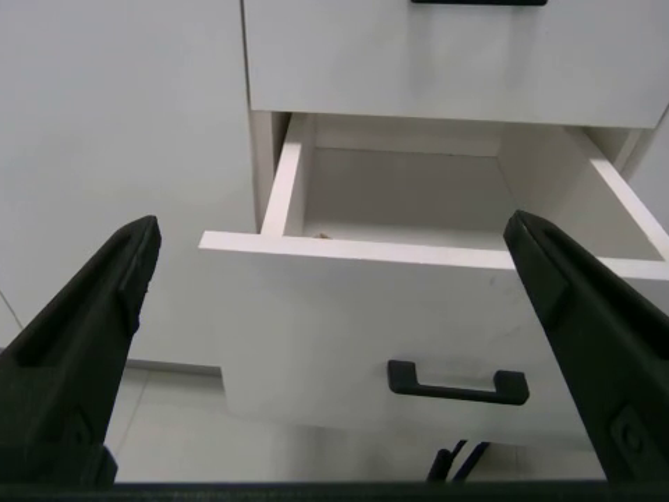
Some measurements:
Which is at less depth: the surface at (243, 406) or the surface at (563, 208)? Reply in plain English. The surface at (243, 406).
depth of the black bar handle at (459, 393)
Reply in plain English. It's roughly 339 millimetres from the lens.
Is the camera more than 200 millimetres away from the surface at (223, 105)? yes
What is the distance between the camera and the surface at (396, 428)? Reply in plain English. Somewhere near 403 millimetres.
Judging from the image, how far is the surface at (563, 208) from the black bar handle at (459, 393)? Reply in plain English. I'd say 261 millimetres.
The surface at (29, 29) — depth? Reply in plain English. It's roughly 379 millimetres from the lens.
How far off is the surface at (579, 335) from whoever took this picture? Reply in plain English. I'd say 101 millimetres.
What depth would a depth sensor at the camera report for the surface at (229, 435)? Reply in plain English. Its depth is about 671 millimetres.
